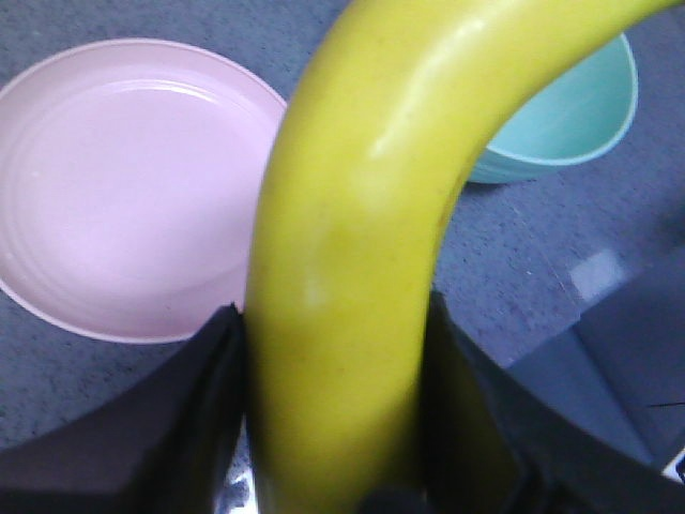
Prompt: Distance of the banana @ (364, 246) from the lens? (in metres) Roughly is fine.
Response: Estimated at 0.09m.

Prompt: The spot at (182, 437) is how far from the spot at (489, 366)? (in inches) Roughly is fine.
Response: My estimate is 2in.

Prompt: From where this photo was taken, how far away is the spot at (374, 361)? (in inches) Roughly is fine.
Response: Looks like 4in.

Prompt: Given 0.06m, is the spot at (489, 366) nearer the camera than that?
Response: No.

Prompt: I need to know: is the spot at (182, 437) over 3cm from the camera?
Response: Yes.

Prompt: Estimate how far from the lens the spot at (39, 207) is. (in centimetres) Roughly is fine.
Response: The depth is 31cm.

